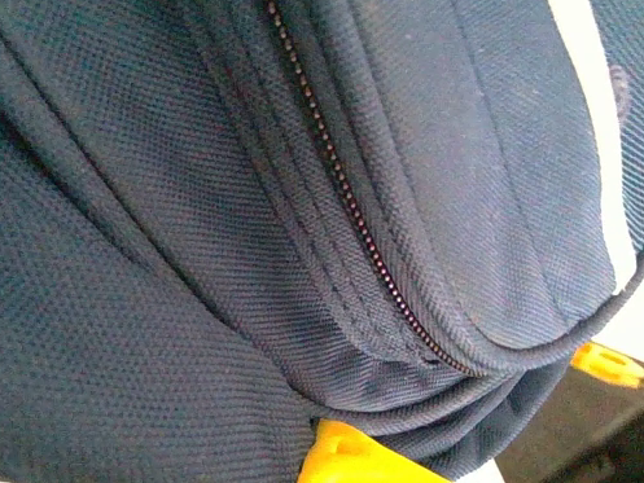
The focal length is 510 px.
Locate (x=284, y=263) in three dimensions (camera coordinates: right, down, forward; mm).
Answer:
(-7, 4, 88)

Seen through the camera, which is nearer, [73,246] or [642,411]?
[73,246]

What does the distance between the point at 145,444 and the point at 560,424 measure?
0.536 feet

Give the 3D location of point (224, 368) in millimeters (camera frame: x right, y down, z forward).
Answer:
(-14, 18, 71)

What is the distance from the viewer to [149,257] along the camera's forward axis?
73 millimetres

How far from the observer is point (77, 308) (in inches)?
2.36

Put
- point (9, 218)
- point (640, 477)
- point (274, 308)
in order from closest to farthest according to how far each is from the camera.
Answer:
1. point (9, 218)
2. point (274, 308)
3. point (640, 477)

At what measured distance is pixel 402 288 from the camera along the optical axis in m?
0.087

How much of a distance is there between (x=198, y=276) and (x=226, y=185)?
15 mm

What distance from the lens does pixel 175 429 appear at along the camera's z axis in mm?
60

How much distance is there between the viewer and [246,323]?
0.084 metres

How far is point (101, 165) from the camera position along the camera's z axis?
7.0 centimetres

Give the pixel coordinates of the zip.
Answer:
[332, 170]

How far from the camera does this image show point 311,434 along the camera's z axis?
83 millimetres

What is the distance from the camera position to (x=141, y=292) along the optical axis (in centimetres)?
6.7

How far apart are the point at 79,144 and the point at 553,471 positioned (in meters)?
0.183
